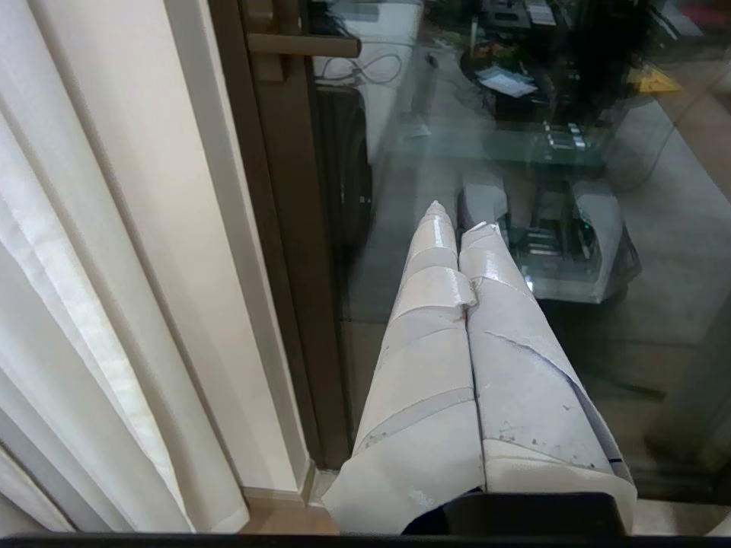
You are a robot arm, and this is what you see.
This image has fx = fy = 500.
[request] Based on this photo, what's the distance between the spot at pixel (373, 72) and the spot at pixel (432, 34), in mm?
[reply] 70 mm
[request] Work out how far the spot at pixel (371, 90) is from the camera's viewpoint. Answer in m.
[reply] 0.524 m
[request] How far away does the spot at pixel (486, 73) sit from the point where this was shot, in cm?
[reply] 50.0 cm
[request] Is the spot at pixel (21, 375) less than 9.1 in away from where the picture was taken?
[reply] no
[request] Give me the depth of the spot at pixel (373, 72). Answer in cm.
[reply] 50.9 cm
